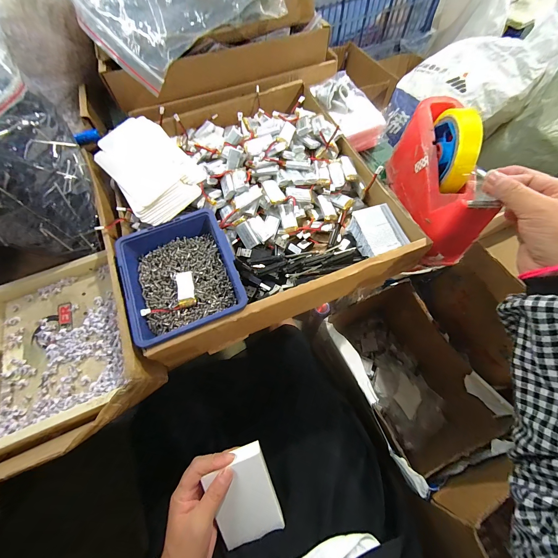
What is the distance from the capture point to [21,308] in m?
0.34

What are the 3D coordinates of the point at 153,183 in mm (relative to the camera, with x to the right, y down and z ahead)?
(-166, -126, 344)

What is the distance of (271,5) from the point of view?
15.12 inches

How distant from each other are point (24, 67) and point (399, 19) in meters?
1.44

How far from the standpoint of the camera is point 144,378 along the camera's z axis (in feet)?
0.88

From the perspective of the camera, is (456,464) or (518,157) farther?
(518,157)

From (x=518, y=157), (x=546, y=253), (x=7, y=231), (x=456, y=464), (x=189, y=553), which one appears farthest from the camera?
(x=518, y=157)

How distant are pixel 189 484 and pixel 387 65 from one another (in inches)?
67.11

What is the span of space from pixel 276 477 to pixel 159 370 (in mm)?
234

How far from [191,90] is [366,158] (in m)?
0.34

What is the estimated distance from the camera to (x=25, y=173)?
0.28m

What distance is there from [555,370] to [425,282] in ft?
2.01

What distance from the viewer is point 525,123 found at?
0.85 m

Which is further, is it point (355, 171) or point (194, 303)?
point (355, 171)

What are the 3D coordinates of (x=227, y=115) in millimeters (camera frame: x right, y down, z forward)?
(-88, -282, 449)

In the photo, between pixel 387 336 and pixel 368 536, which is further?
pixel 387 336

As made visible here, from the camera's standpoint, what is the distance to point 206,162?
0.39 metres

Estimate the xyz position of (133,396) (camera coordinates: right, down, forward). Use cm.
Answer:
(-15.1, 12.2, 27.2)

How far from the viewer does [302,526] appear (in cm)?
30.8

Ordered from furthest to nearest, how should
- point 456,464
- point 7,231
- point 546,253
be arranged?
point 456,464
point 7,231
point 546,253

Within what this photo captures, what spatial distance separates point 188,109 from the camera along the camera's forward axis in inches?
16.81

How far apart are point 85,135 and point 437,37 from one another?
65.87 inches

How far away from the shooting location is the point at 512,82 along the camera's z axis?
2.646 feet
